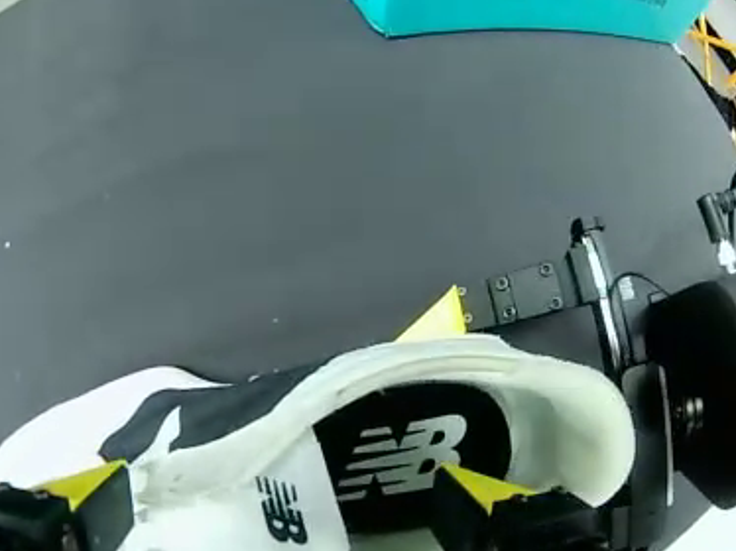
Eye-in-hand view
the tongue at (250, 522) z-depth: 102 millimeters
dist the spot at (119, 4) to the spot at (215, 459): 381 millimeters
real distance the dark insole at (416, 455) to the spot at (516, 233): 141 millimeters
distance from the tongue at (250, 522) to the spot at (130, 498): 37 millimeters
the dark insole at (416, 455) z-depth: 156 millimeters
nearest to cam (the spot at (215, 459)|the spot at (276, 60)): The spot at (215, 459)
